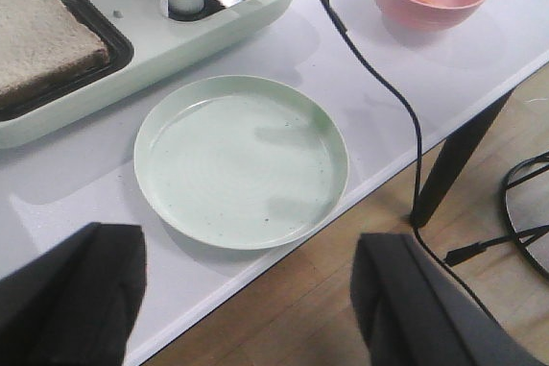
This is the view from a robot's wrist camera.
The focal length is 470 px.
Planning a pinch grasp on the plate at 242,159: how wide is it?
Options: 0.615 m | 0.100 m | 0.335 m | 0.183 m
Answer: 0.183 m
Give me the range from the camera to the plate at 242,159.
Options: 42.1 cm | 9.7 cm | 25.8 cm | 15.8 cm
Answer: 42.1 cm
